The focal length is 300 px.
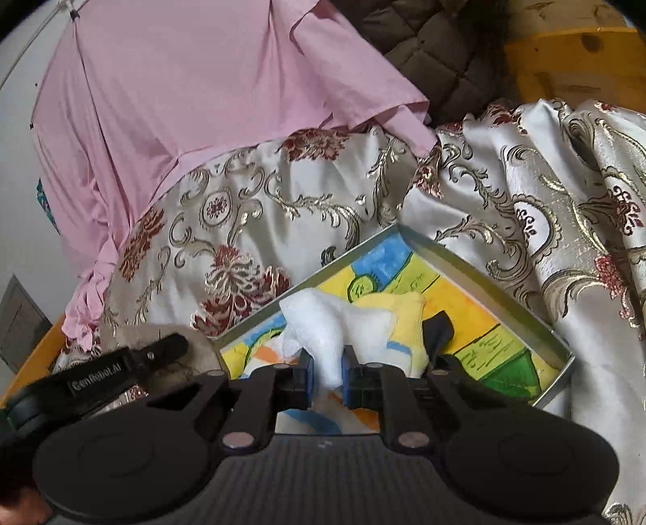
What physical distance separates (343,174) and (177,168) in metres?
0.395

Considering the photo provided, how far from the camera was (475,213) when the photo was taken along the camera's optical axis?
12.53 inches

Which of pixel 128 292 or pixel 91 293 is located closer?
pixel 128 292

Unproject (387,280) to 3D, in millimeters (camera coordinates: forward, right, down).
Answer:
(319, 66, -1)

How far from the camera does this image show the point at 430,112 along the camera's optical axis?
0.431 meters

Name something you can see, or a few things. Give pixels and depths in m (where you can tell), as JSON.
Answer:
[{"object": "white cloth", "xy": [323, 327], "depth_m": 0.146}, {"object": "beige cloth", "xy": [162, 335]}]

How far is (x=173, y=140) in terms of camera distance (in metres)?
0.664

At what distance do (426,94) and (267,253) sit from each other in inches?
14.43

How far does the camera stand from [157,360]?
0.175 metres

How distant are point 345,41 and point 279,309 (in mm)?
449

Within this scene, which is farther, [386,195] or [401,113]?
[401,113]

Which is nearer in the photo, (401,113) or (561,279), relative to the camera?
(561,279)

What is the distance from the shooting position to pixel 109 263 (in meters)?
0.696

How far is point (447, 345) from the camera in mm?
222

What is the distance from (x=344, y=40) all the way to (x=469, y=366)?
0.511 meters

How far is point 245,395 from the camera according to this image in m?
0.076

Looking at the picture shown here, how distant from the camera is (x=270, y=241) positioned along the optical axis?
14.57 inches

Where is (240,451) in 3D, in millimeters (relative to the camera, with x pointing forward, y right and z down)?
(53, -18, 35)
